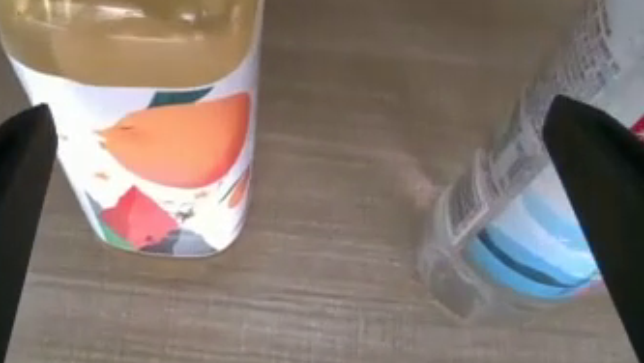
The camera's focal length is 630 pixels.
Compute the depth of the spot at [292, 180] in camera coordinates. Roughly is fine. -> 28 cm
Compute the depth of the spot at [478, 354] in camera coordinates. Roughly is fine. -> 26 cm
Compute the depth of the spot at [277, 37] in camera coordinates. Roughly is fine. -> 31 cm
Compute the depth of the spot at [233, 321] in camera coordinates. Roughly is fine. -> 25 cm
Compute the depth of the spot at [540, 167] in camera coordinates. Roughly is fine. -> 17 cm
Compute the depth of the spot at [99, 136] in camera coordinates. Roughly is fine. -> 18 cm
